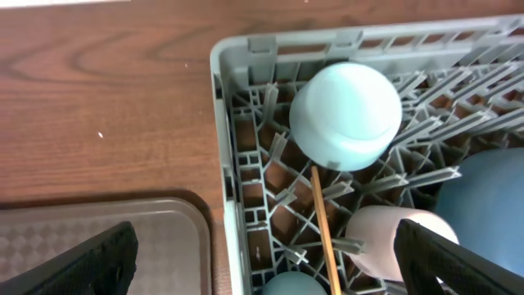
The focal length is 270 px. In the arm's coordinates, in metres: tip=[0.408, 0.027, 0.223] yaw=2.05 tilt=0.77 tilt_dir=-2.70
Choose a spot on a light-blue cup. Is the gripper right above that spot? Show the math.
Light-blue cup: pixel (481, 197)
Spot straight below the gripper: (253, 242)
Gap right in the picture ≈ 0.205 m
Gap up in the picture ≈ 0.040 m
Picture right, in the arm's axes = (cos(yaw), sin(yaw)) = (cos(2.05), sin(2.05)) = (-0.461, 0.887)
Picture up, in the arm's axes = (-sin(yaw), cos(yaw)) = (-0.887, -0.461)
Move = gap right × picture right + gap up × picture up = 0.205 × (-0.461, 0.887) + 0.040 × (-0.887, -0.461) = (-0.130, 0.163) m
Target = tip + move = (0.408, 0.027) + (-0.130, 0.163) = (0.278, 0.190) m
Length of the move = √((-0.130)² + 0.163²) = 0.208 m
Lined up (within 0.02 m)? 0.208 ≥ 0.02, so no
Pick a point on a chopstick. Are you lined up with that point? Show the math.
Chopstick: pixel (315, 180)
Spot straight below the gripper: (253, 242)
Gap right in the picture ≈ 0.070 m
Gap up in the picture ≈ 0.067 m
Picture right, in the arm's axes = (cos(yaw), sin(yaw)) = (cos(2.05), sin(2.05)) = (-0.461, 0.887)
Picture up, in the arm's axes = (-sin(yaw), cos(yaw)) = (-0.887, -0.461)
Move = gap right × picture right + gap up × picture up = 0.070 × (-0.461, 0.887) + 0.067 × (-0.887, -0.461) = (-0.092, 0.031) m
Target = tip + move = (0.408, 0.027) + (-0.092, 0.031) = (0.316, 0.058) m
Length of the move = √((-0.092)² + 0.031²) = 0.097 m
Lined up (within 0.02 m)? 0.097 ≥ 0.02, so no
